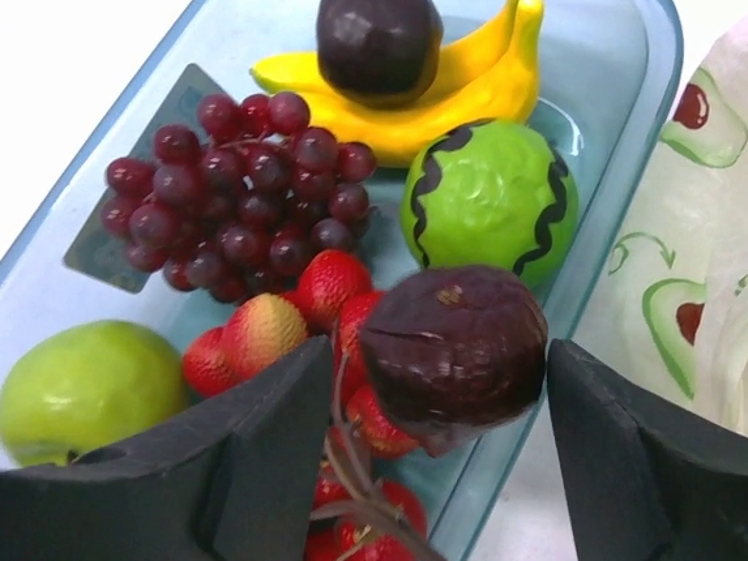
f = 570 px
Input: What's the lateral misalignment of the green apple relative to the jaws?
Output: Left by 156 millimeters.
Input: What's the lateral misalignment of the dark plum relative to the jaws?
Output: Right by 4 millimeters.
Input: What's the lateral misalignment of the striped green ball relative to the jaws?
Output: Right by 19 millimeters.
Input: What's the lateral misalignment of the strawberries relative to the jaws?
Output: Left by 73 millimeters.
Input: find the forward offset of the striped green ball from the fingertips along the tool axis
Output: Approximately 92 millimeters.
